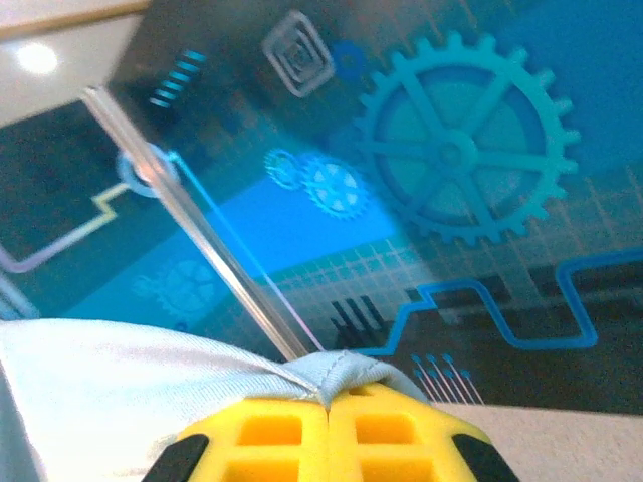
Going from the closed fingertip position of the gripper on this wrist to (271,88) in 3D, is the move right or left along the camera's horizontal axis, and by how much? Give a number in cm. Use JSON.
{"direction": "left", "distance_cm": 8.1}

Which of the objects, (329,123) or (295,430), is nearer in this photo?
(295,430)

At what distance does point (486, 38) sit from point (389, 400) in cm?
45.9

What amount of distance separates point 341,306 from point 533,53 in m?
0.569

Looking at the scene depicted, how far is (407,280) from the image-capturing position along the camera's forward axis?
0.687 m

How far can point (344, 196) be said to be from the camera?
2.154ft

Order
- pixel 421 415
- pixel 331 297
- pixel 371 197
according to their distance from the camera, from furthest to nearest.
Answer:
pixel 331 297 > pixel 371 197 > pixel 421 415

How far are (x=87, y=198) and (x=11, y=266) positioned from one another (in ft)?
0.598

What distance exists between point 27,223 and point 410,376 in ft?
2.644

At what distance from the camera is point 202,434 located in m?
0.063

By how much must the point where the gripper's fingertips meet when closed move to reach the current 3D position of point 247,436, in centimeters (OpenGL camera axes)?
(-1.4, 0.1, 2.5)

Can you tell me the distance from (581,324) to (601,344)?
0.040 metres

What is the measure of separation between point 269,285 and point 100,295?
1.154ft

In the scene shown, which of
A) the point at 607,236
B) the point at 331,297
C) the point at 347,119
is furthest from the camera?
the point at 331,297

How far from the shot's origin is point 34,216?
724 millimetres

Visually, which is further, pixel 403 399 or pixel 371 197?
pixel 371 197

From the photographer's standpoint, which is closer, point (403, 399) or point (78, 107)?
point (403, 399)

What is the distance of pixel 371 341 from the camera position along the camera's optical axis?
84.6cm

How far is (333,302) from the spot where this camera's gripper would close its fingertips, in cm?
75.3

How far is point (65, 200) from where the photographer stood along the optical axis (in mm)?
762

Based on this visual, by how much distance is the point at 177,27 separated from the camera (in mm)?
634

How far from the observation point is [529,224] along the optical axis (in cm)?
51.3

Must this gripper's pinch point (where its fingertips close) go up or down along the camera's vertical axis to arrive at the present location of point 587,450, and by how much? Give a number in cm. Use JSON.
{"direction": "down", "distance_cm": 27.3}

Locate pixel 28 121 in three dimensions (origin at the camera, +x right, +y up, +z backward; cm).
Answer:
(-56.4, 23.8, -74.5)

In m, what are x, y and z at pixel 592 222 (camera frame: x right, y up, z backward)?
(0.324, 0.027, -0.468)

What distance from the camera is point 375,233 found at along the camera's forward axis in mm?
667

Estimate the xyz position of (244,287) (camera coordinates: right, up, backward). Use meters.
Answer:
(-0.189, -0.103, -0.950)
